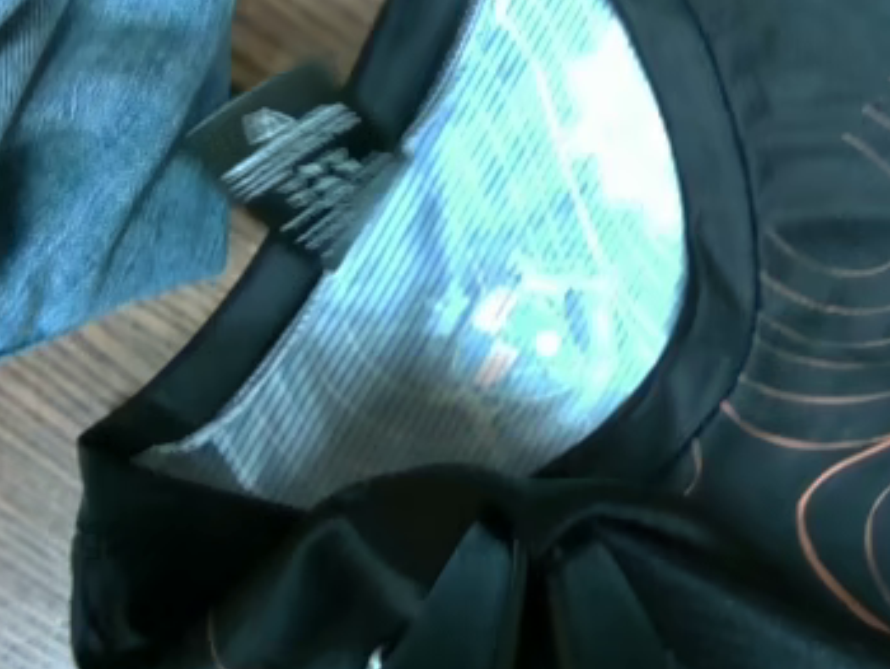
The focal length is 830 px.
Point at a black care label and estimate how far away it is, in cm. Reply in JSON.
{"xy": [291, 151], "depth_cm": 15.2}
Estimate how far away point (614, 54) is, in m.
0.195
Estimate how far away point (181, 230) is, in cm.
14.7
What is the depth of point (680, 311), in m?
0.199
